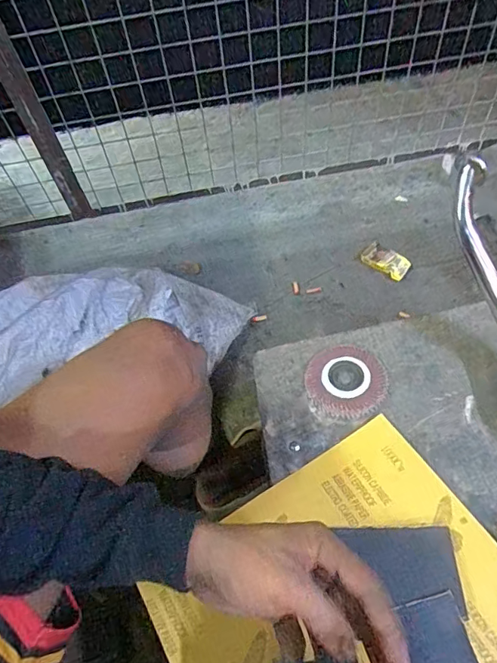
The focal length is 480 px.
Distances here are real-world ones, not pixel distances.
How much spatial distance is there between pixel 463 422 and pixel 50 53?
0.969 m

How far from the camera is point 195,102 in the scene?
1054 millimetres

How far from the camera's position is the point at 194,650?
39.6 centimetres

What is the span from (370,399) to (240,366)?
568 millimetres

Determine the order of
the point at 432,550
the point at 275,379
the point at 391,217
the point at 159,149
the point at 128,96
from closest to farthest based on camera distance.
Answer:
the point at 432,550
the point at 275,379
the point at 128,96
the point at 159,149
the point at 391,217

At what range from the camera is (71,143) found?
1103 millimetres

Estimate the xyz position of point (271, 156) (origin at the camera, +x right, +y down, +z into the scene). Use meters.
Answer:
(0.060, -0.457, 1.260)

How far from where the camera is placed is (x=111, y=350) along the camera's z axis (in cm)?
44.8

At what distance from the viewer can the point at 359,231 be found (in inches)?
49.79

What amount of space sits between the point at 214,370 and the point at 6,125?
69.0 centimetres

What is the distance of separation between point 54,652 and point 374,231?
3.650 feet

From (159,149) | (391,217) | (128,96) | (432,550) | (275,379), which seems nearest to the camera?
(432,550)

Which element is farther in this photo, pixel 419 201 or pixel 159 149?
pixel 419 201

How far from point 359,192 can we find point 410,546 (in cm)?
111.5

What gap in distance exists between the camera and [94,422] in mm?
408

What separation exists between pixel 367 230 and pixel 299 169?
0.784 ft

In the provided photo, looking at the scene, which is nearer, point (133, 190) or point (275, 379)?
point (275, 379)

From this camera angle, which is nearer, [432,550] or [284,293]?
[432,550]

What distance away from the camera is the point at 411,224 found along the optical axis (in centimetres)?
127.1

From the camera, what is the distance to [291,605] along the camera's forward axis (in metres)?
0.293

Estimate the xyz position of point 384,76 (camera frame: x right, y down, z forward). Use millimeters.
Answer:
(304, -571, 1080)

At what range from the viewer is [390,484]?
452 millimetres

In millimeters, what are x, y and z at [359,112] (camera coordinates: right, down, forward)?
(263, -521, 1145)
